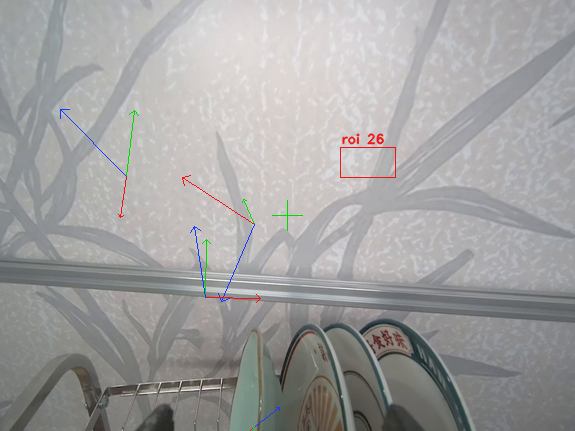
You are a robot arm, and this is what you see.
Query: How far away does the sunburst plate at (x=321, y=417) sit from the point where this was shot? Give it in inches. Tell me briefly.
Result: That's 9.6 inches.
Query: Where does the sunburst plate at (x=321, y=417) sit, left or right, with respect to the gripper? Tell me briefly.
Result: Right.
